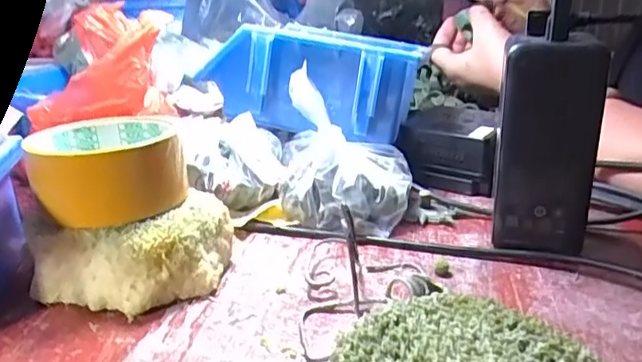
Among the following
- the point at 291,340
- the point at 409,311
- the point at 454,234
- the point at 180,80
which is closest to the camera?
the point at 409,311

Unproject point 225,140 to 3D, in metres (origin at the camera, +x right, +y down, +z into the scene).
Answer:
(-0.071, -0.030, 0.425)

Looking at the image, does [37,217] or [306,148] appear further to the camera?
[306,148]

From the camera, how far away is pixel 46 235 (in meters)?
0.316

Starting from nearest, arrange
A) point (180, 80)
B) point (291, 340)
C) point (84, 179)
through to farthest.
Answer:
point (291, 340), point (84, 179), point (180, 80)

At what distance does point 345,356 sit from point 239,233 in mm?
196

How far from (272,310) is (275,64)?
0.678 ft

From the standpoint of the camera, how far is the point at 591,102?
313 millimetres

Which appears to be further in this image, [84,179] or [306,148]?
[306,148]

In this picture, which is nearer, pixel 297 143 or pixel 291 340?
pixel 291 340

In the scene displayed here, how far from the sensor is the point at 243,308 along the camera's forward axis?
318 mm

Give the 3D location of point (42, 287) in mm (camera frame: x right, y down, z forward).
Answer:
(-158, 60, 321)

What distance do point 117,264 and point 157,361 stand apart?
2.49 inches

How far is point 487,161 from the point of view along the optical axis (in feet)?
1.407

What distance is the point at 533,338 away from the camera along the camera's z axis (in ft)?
0.707

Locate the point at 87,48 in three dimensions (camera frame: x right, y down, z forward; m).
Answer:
(-0.204, -0.116, 0.495)

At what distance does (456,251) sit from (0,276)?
27.9cm

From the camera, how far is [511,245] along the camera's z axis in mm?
355

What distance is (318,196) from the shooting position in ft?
1.290

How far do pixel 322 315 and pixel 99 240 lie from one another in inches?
5.20

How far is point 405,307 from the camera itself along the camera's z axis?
23.7cm

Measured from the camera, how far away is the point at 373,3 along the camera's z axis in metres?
1.108

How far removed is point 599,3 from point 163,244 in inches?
11.66
